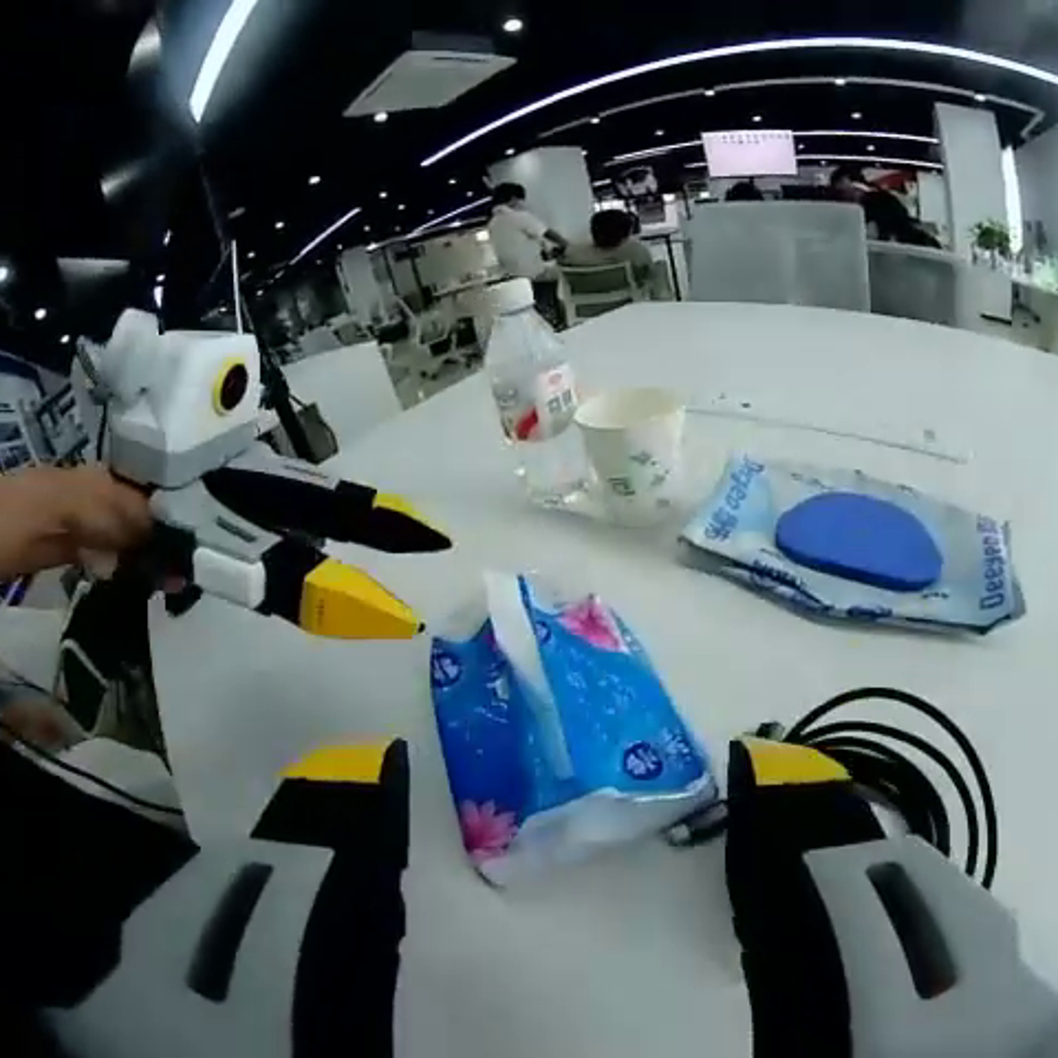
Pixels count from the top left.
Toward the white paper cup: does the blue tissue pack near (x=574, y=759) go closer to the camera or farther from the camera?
farther
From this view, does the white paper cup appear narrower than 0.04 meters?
no
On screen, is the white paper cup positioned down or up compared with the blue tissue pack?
up
